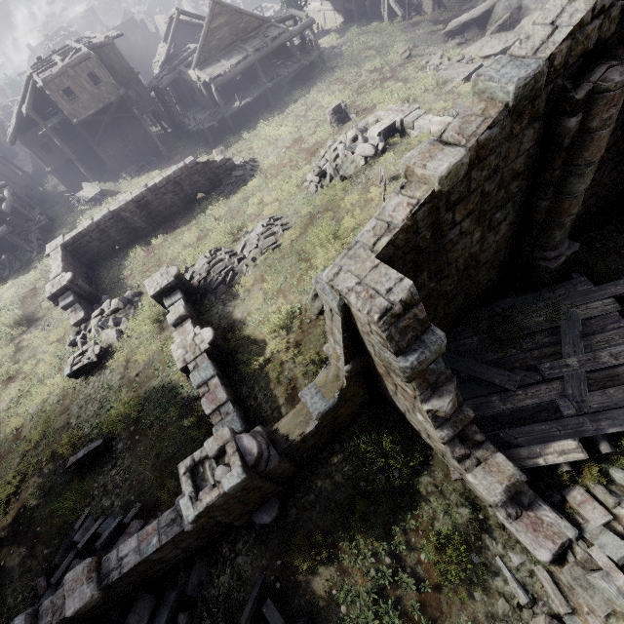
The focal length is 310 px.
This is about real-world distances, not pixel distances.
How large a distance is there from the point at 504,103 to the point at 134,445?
44.5 feet

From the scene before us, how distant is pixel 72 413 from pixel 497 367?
50.7 ft

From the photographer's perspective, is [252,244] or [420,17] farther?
[420,17]

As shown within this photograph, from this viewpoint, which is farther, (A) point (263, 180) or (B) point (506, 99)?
(A) point (263, 180)

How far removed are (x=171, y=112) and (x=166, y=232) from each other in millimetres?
20536

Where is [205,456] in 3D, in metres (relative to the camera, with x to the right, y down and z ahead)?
(-2.35, 3.19, 6.87)

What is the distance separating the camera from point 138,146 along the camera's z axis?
31672mm

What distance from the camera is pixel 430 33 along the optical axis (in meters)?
27.6

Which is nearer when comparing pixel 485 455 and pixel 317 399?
pixel 485 455

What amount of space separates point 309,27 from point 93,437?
118 feet

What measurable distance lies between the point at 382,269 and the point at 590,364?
550 cm

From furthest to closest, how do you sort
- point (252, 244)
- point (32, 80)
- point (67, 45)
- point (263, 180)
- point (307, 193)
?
point (67, 45) → point (32, 80) → point (263, 180) → point (307, 193) → point (252, 244)

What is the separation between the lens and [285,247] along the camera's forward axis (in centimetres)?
1455

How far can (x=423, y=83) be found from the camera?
61.5ft

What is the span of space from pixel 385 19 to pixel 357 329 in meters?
41.3

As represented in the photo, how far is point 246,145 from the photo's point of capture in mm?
26500

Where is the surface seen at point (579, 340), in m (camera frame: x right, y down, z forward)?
(5.92, 0.64, 6.91)

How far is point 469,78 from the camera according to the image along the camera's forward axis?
62.2ft

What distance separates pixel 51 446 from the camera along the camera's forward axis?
12000 mm

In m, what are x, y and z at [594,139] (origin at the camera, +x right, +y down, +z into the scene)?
(4.85, -2.96, 5.36)

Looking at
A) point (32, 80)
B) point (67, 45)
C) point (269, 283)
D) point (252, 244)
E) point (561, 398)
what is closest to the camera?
point (561, 398)

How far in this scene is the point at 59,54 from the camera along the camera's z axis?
92.7 feet

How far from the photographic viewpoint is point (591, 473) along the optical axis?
5859 mm
